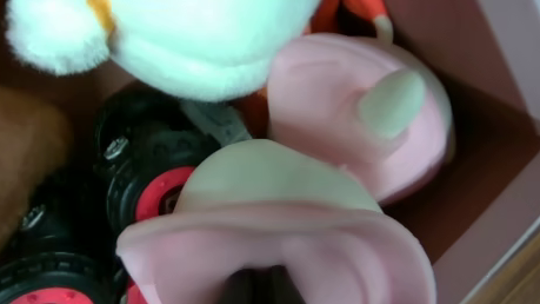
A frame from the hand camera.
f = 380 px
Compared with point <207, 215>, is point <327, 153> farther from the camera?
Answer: yes
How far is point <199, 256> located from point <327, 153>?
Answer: 0.044 m
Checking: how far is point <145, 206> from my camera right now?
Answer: 0.096 m
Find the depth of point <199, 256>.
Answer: 0.082 m
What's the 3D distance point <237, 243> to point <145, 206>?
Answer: 0.030 m
